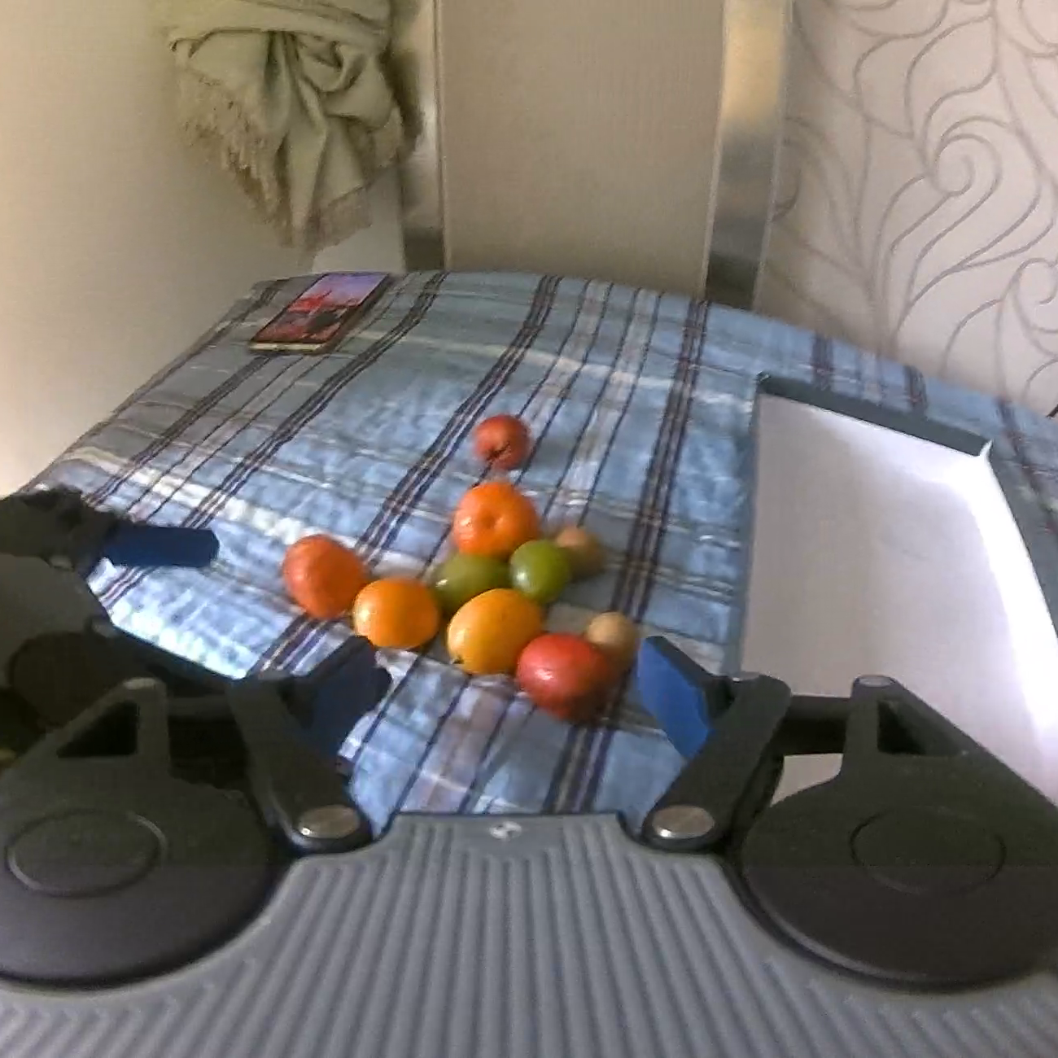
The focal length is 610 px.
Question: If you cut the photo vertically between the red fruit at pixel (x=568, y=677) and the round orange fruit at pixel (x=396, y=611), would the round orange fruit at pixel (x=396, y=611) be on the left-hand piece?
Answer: Yes

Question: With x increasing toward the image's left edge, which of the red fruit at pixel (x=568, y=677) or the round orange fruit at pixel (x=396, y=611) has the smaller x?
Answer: The red fruit

